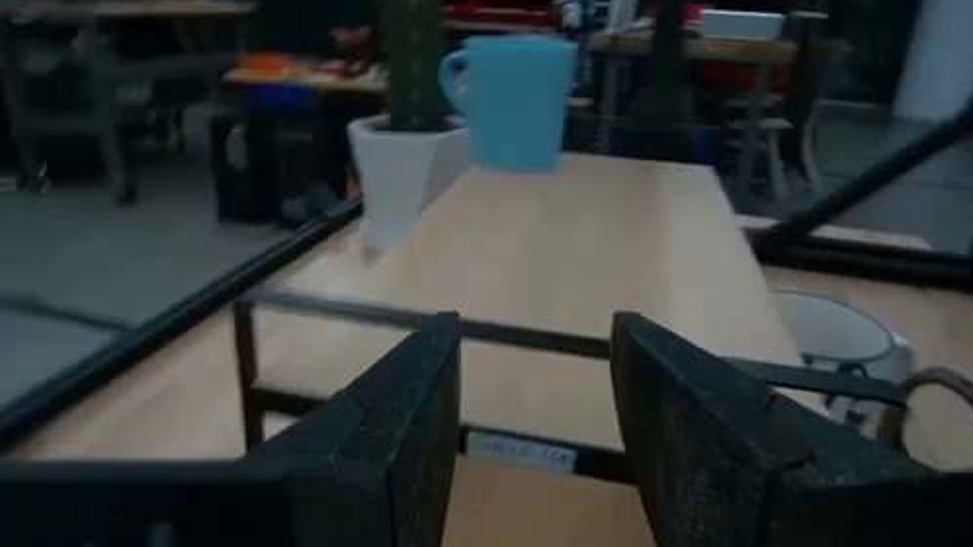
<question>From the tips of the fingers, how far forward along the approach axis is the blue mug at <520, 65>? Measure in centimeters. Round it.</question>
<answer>38 centimetres</answer>
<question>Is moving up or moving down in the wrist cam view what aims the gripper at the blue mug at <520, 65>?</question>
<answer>up</answer>
